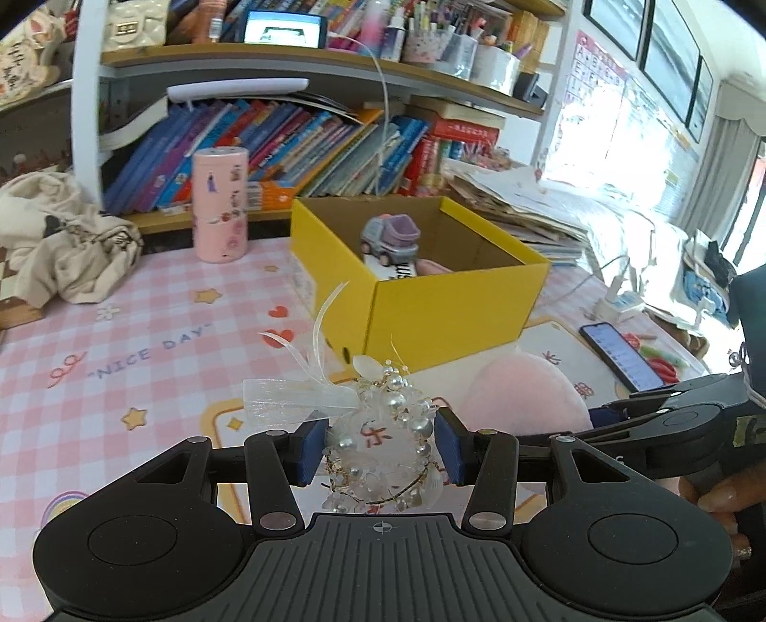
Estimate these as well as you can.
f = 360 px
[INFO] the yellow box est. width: 302 mm
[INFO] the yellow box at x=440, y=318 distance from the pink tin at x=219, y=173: 348 mm
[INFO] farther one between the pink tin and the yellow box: the pink tin
